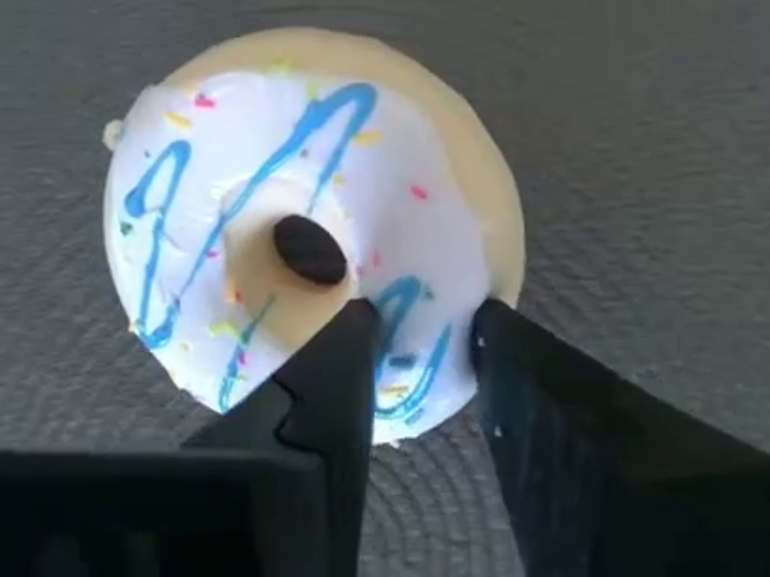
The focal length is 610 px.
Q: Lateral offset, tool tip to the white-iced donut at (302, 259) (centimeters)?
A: 2.3 centimeters left
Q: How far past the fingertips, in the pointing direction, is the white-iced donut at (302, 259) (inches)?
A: ~0.7 inches
